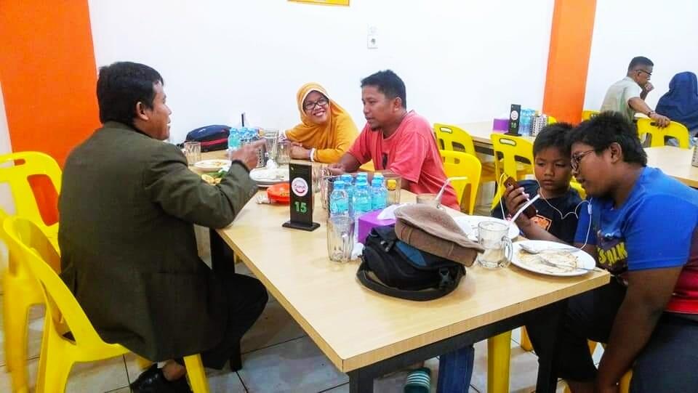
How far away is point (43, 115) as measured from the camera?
2.69 metres

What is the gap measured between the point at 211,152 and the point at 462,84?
2.42 meters

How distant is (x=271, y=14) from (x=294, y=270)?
2.61 m

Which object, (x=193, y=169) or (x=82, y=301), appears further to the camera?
(x=193, y=169)

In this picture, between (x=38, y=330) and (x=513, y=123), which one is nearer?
(x=38, y=330)

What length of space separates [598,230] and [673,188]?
26 cm

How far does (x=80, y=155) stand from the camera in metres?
1.44

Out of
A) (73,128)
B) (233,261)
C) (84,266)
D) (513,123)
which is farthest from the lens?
(513,123)

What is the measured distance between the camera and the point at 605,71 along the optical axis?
5219mm

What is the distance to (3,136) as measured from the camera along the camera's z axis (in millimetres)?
2648

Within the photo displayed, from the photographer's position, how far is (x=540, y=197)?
6.03 feet

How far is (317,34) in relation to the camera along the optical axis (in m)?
3.60

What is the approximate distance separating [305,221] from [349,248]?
30 cm

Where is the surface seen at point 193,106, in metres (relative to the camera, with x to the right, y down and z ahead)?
(-1.03, -0.60, 3.28)

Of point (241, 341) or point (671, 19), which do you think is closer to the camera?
point (241, 341)

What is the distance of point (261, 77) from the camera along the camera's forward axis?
3.48m

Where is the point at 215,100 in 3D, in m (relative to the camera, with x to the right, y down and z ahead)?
(-0.90, -0.65, 3.34)

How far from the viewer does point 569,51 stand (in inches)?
188

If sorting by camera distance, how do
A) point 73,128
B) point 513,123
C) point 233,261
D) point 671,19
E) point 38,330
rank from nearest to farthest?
point 233,261 < point 38,330 < point 73,128 < point 513,123 < point 671,19

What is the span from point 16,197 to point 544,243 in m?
2.32

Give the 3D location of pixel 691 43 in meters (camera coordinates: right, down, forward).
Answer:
(4.14, -1.86, 6.00)

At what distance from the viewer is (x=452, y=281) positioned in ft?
3.64

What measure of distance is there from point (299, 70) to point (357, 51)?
1.65 ft
